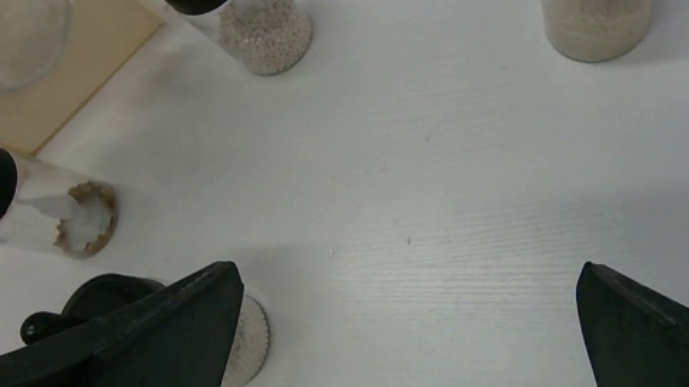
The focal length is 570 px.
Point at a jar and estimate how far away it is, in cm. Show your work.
Pixel: (15, 199)
Edges: (15, 246), (40, 161)
Apparent span = √((40 − 15)² + (246 − 161)²) = 89 px
True span ≈ 6.0 cm
Depth = focal length × true span ÷ apparent span = 570 × 6.0 ÷ 89 = 38.4 cm
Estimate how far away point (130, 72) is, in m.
0.47
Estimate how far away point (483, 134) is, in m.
0.36
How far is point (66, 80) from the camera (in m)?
0.45
